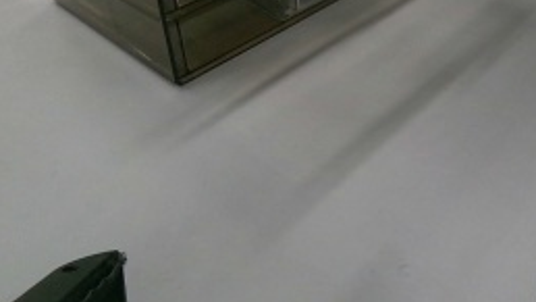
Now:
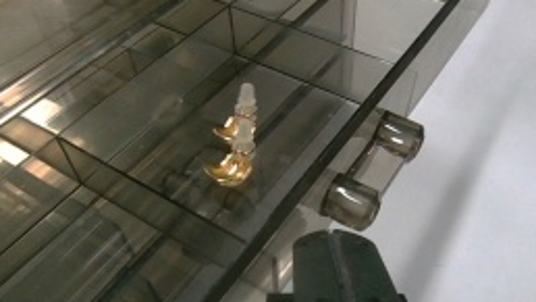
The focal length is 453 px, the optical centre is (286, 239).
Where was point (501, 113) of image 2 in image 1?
out of view
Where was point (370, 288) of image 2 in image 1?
on the gripper
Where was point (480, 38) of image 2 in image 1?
out of view
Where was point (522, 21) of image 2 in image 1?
out of view
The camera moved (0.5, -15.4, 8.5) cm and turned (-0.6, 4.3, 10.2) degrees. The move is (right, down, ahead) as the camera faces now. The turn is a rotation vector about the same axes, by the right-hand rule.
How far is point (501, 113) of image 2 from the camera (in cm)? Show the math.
Same point in image 1: out of view, so can't triangulate
Depth ≈ 24.3 cm
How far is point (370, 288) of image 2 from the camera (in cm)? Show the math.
Same point in image 1: it moves with the camera, so can't triangulate
Depth ≈ 8.2 cm
